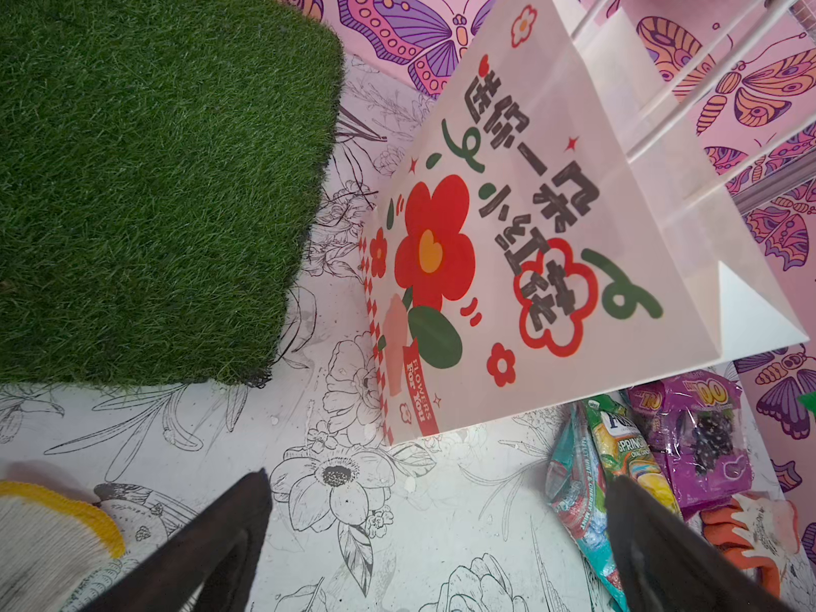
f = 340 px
In the gripper frame, where vertically is the white knitted glove near (34,534) compared with the gripper's line of pointing in cm? Down by 10.6 cm
I'm trying to aim at the teal packet near (575,504) — tell me the sideways and up/down shift. Report lengths in cm. Right by 13.6 cm, then down by 23.4 cm
If the gripper moves 3 cm in the direction it points, is it still short of the white knitted glove near (34,534), or not? Yes or no? Yes
if the hand moves 8 cm straight ahead, does it still fall short of the teal packet near (575,504)
Yes or no? Yes
